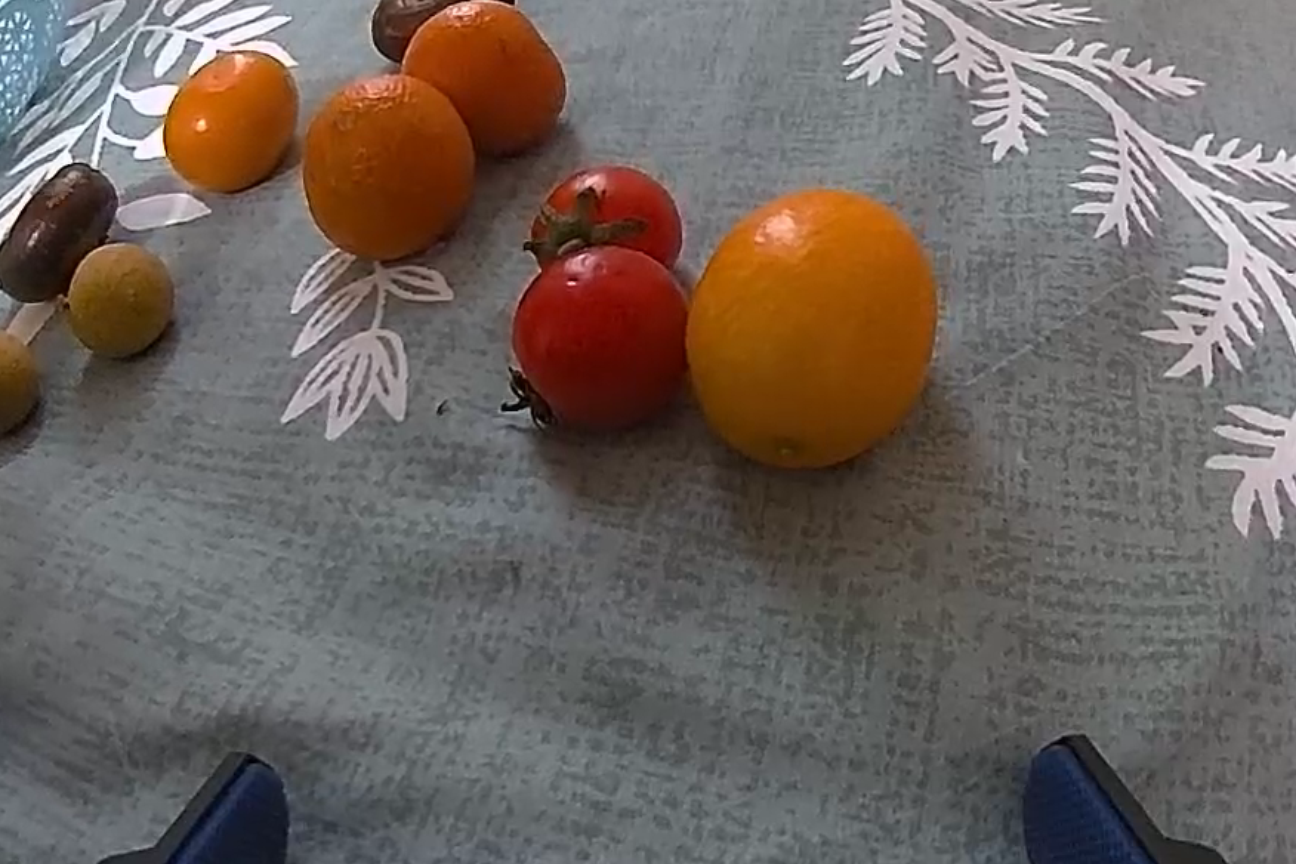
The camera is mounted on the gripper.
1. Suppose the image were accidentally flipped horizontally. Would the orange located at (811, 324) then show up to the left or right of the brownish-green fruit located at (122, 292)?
left
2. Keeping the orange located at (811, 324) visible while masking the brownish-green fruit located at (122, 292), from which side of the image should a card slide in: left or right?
left
